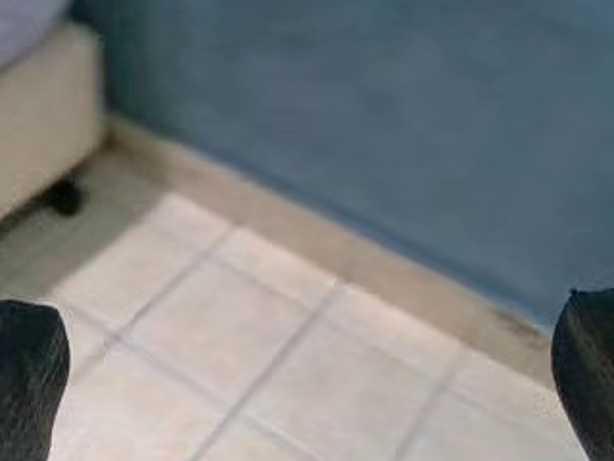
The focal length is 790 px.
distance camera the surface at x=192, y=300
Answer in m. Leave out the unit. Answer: 1.010
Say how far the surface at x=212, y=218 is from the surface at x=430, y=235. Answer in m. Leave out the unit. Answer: 0.332
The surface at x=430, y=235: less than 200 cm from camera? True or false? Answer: true
